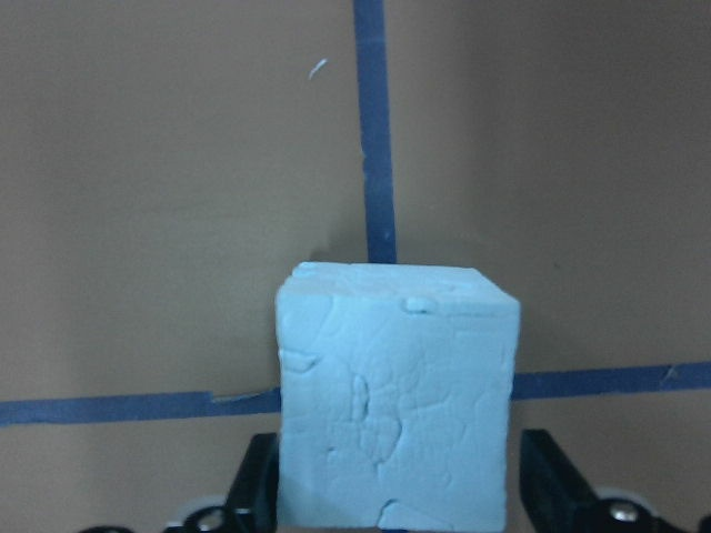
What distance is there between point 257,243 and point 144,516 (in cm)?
11.4

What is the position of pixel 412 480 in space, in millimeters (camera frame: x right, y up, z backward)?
(13, -52, -127)

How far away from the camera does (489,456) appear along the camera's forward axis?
12.6 cm

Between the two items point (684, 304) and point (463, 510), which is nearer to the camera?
point (463, 510)

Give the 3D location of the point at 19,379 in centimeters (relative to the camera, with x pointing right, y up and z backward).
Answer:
(-12.4, -4.0, -18.7)

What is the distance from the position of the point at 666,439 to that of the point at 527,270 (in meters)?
0.08

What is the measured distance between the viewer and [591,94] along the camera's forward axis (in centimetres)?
17.1

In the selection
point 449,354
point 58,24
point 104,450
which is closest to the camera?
point 449,354

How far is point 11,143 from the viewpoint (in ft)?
0.57

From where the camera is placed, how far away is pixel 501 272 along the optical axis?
0.18m

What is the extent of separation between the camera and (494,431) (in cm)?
12.5

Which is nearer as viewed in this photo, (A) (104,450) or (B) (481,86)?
(B) (481,86)

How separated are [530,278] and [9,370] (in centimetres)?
19.1

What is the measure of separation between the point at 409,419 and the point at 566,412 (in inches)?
3.56

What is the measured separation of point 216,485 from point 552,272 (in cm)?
14.6

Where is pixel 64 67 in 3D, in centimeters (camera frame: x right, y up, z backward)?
(-9.8, 6.7, -17.1)

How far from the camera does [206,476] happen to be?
19.3cm

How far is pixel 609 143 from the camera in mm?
173

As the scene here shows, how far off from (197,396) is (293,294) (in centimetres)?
8.9

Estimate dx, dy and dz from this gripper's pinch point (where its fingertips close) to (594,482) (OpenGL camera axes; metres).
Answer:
(0.076, -0.022, -0.032)

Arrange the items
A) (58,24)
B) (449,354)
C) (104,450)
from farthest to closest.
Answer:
(104,450), (58,24), (449,354)

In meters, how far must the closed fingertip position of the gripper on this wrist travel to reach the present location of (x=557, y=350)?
0.07

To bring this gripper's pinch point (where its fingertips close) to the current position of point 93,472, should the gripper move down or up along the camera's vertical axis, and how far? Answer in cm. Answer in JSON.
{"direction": "down", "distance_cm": 1.9}

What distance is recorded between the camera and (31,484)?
19.4 centimetres

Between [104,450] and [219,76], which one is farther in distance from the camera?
[104,450]

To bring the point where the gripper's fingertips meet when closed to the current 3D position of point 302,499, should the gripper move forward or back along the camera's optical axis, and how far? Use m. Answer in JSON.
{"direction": "back", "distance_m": 0.032}

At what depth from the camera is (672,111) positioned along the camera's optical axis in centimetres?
17.2
